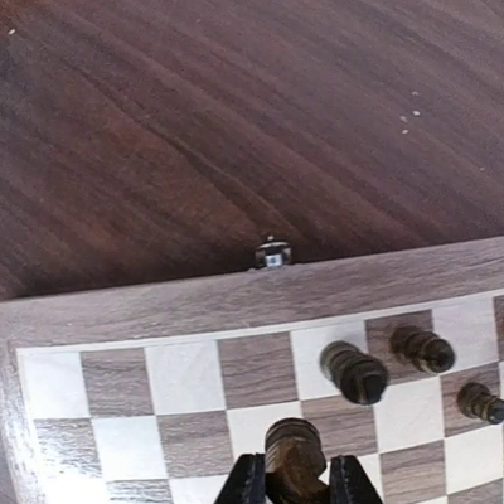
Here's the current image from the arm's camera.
How far across, left or right, is the chessboard at pixel (135, 392) from the jaws, in cm? Roughly is fine. Use a full sentence.
Lining my fingers up with the chessboard at pixel (135, 392) takes a sideways move of 7 cm left.

Does the TCP fall short of the chessboard at pixel (135, 392) after 4.7 cm along its heading?
yes

